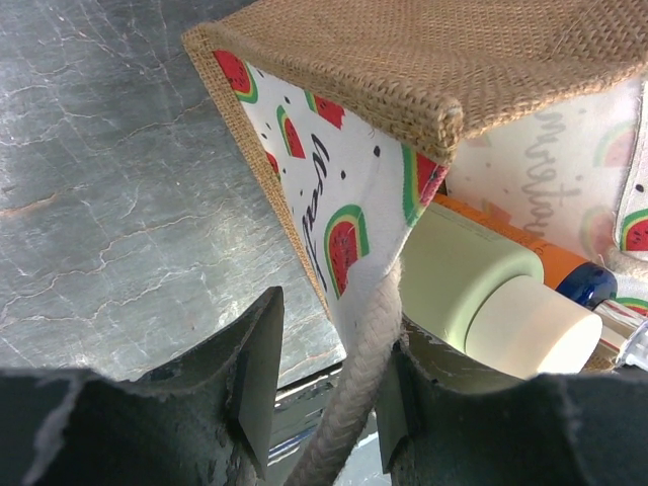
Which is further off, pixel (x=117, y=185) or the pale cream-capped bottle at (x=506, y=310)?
Pixel (x=117, y=185) is more distant.
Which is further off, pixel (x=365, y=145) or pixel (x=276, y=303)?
Pixel (x=276, y=303) is more distant.
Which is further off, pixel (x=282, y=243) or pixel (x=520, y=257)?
Pixel (x=282, y=243) is more distant.
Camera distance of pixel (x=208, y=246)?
Roughly 22.8 cm.
